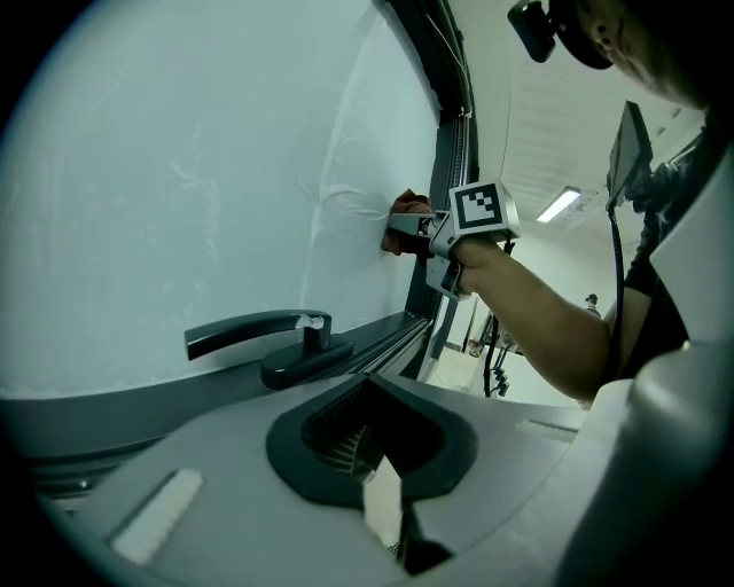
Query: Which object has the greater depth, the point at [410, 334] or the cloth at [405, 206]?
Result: point at [410, 334]
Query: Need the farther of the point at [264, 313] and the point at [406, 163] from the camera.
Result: point at [406, 163]
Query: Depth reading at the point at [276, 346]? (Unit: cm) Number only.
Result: 17.4
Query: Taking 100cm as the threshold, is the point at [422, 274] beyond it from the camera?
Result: No
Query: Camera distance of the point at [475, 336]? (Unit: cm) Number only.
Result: 288.0
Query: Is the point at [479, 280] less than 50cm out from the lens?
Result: Yes
